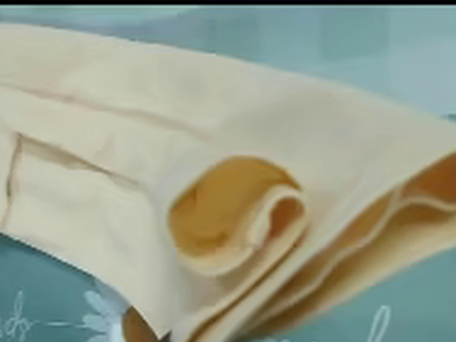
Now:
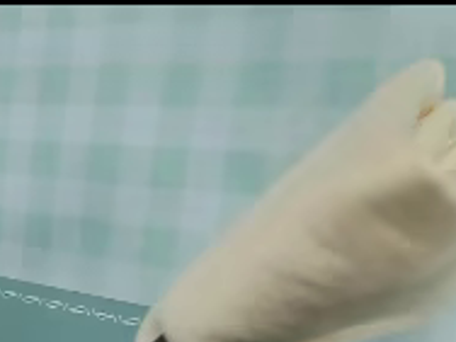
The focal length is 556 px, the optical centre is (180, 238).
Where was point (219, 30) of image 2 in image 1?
out of view
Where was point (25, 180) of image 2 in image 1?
out of view
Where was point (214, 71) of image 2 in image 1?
out of view
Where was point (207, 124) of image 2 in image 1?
out of view
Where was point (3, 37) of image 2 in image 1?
out of view
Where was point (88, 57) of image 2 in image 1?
out of view
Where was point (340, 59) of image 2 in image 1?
out of view
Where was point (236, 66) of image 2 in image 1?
out of view
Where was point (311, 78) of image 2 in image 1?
out of view
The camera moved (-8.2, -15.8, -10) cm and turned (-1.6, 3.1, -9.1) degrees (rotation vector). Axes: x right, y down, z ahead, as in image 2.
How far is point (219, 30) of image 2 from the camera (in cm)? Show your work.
Match in image 1: out of view, so can't triangulate
Depth by eye ≈ 49.7 cm
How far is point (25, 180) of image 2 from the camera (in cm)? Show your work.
Match in image 1: out of view, so can't triangulate
Depth by eye ≈ 62.7 cm
